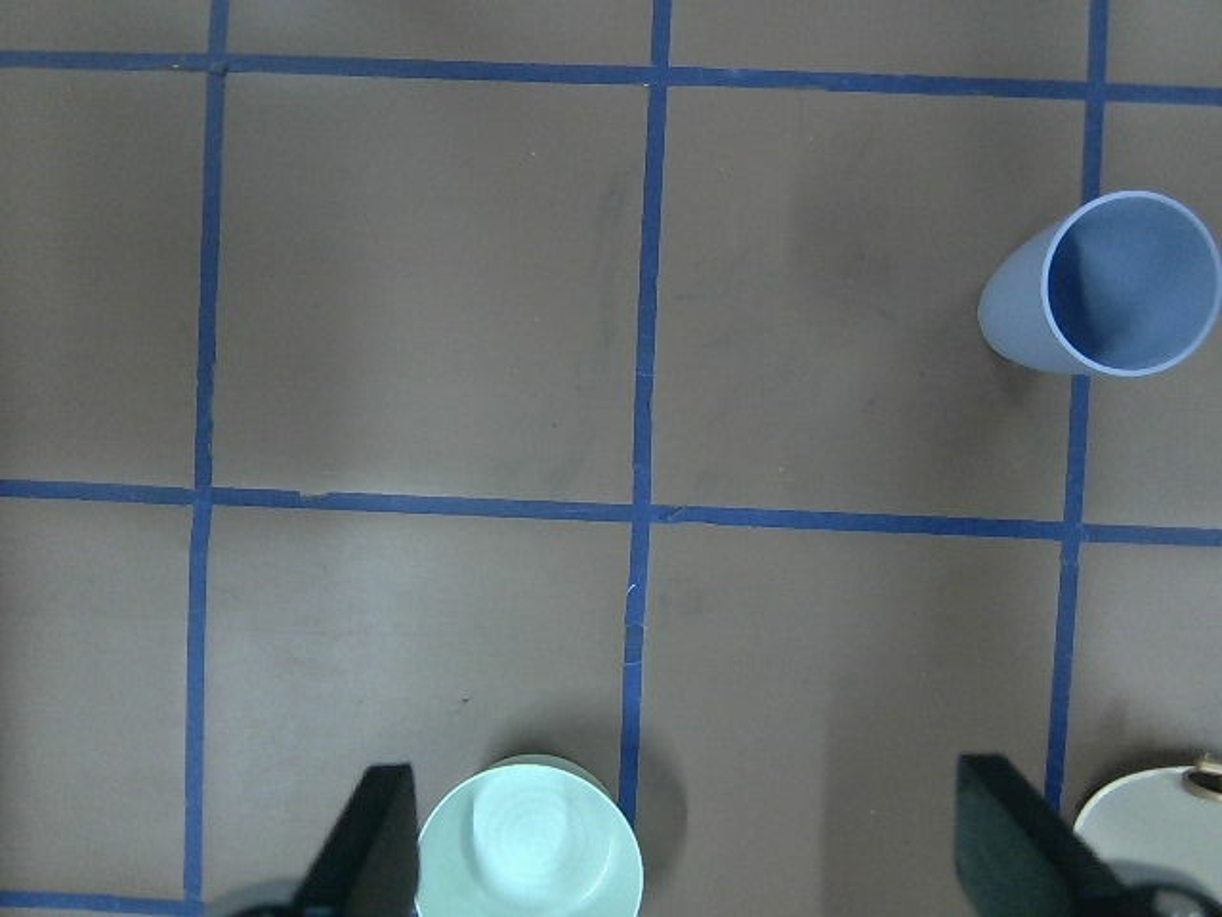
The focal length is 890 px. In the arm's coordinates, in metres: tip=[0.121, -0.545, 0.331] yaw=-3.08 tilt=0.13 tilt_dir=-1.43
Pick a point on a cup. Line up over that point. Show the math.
Cup: at (1114, 295)
Going straight down, the gripper lands at: (649, 578)
Offset right in the image ≈ 0.238 m
Offset up in the image ≈ 0.146 m
Image right, in the arm's axes = (cos(yaw), sin(yaw)) = (cos(-3.08), sin(-3.08)) = (-0.998, -0.062)
Image up, in the arm's axes = (-sin(yaw), cos(yaw)) = (0.062, -0.998)
Move = offset right * image right + offset up * image up = 0.238 * (-0.998, -0.062) + 0.146 * (0.062, -0.998) = (-0.228, -0.160) m
Target = tip + move = (0.121, -0.545) + (-0.228, -0.160) = (-0.107, -0.705) m
Length of the move = sqrt((-0.228)^2 + (-0.160)^2) = 0.279 m
Lined up already (within 0.02 m)? 0.279 >= 0.02, so no
